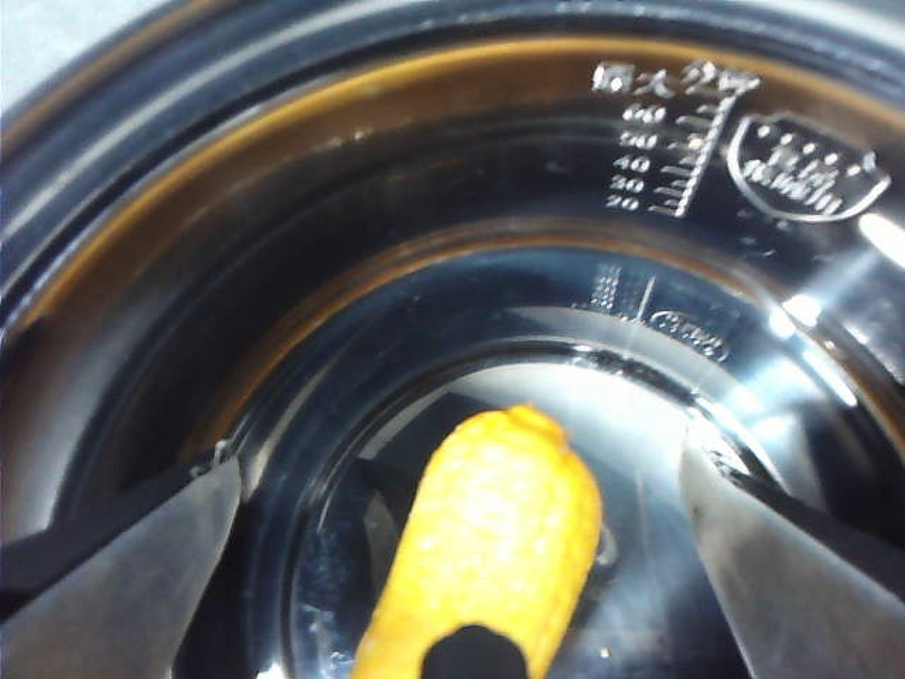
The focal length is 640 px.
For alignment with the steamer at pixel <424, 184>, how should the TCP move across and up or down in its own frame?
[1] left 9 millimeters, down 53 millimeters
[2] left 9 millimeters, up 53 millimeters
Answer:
[2] left 9 millimeters, up 53 millimeters
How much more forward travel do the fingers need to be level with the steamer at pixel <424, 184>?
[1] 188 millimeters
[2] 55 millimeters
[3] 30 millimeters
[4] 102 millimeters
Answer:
[3] 30 millimeters
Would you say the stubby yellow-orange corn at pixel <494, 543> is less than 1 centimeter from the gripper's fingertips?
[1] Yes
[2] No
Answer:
[2] No
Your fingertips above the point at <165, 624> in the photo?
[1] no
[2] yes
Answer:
[2] yes
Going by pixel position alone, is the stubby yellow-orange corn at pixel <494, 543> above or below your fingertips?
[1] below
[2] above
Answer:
[1] below
